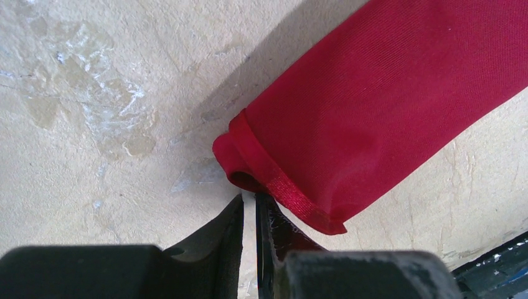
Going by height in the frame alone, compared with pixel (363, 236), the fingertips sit higher.
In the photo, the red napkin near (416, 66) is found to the right of the gripper.
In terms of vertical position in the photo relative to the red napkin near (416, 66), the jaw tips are further down.
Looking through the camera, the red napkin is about 9.8 centimetres away.
